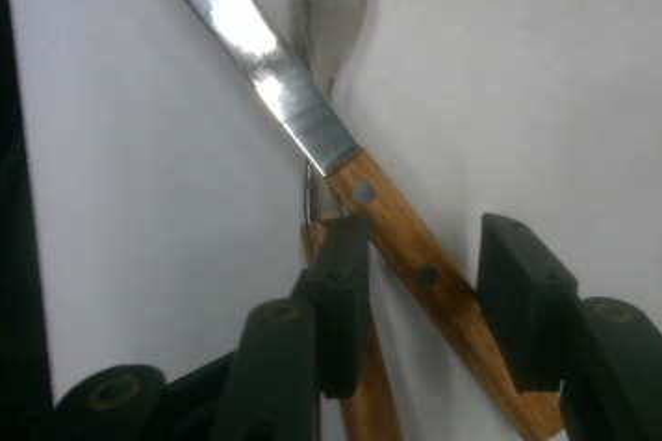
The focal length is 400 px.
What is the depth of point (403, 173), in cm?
12.0
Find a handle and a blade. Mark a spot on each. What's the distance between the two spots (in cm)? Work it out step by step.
Handle: pixel (401, 236), depth ≈ 10.9 cm
Blade: pixel (232, 17), depth ≈ 10.7 cm
Difference in the image plane ≈ 7.4 cm
Depth difference = 10.9 − 10.7 = 0.2 cm
Total distance = √(difference in the image plane² + depth difference²) = √(7.4² + 0.2²) = 7.4 cm
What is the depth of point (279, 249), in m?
0.12
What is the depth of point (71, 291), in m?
0.12
